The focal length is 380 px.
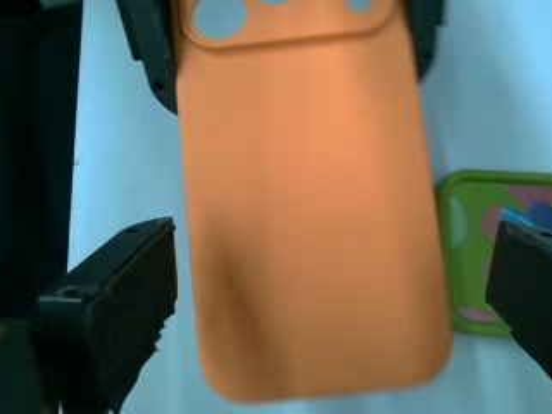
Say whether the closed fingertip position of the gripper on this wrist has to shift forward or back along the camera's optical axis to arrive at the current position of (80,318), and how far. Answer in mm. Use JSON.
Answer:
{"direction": "back", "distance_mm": 53}

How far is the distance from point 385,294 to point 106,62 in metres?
0.208

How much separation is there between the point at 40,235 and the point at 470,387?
267 mm

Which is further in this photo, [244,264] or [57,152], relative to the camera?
[57,152]

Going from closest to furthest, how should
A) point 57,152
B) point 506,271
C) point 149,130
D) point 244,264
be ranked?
point 506,271
point 244,264
point 149,130
point 57,152

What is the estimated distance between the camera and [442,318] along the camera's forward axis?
105 millimetres

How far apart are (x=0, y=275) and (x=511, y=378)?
0.298m

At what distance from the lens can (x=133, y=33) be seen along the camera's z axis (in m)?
0.114

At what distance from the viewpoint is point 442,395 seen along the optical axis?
15.7cm

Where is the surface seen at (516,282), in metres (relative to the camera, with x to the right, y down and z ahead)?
(0.047, 0.015, 0.070)

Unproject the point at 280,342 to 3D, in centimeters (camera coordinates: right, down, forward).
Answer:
(0.1, 3.9, 10.7)

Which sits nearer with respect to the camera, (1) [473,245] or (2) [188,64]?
(2) [188,64]

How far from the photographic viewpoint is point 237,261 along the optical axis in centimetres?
11.1

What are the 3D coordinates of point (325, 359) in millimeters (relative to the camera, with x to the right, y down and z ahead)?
(14, 43, 106)

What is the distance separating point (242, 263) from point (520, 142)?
15.8 cm

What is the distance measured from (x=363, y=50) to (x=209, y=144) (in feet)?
0.185

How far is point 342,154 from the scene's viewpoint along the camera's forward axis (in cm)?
11.3

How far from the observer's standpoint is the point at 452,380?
0.158 meters

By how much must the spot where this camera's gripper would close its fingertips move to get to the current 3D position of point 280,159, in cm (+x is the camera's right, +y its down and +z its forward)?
(-1.3, -2.3, 0.2)

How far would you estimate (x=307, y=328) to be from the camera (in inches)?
4.20

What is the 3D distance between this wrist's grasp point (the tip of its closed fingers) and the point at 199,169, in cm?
4.3

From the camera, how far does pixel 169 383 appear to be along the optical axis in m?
0.172

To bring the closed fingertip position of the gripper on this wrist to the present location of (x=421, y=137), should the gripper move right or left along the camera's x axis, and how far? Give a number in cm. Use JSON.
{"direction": "right", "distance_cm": 3.0}

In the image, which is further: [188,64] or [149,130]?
[149,130]

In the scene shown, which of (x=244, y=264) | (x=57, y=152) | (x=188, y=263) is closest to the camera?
(x=244, y=264)

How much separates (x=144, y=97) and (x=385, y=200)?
16.1cm

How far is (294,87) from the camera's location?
11.7 centimetres
